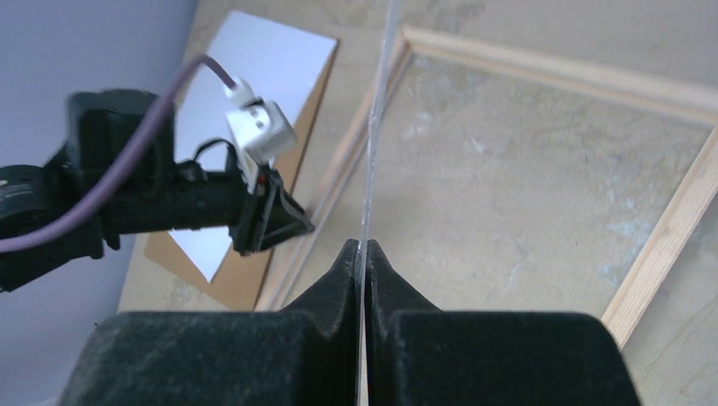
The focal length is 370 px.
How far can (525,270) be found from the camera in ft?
1.091

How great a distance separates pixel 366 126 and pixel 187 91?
429 millimetres

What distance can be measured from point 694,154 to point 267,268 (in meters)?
0.461

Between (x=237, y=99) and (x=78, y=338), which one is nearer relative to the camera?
(x=237, y=99)

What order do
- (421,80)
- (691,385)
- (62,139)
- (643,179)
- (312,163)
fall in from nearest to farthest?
(691,385) < (643,179) < (421,80) < (312,163) < (62,139)

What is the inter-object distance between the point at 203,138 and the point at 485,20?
0.481 m

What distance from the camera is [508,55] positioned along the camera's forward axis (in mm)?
384

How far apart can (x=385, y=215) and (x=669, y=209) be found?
255 millimetres

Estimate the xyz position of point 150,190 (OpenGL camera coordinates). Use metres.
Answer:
(-0.174, 0.011, -0.310)

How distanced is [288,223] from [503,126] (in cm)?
24.7

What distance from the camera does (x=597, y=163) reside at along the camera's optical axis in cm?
31.9

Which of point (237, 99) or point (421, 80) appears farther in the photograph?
point (421, 80)

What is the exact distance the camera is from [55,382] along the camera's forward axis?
0.659 metres

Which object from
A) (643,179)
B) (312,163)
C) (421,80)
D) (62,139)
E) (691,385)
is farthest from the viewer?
(62,139)

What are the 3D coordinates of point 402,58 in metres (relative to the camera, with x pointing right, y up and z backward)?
(0.052, 0.173, -0.445)

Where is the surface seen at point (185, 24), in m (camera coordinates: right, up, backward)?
(-0.370, 0.380, -0.795)

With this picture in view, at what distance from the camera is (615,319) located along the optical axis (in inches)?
11.38

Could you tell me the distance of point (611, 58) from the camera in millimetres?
331

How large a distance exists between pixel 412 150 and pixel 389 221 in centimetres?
8.5

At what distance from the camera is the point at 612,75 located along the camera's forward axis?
327 mm

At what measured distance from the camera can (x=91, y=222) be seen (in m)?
0.278

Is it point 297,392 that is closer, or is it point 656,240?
point 297,392

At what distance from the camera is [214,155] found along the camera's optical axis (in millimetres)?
607
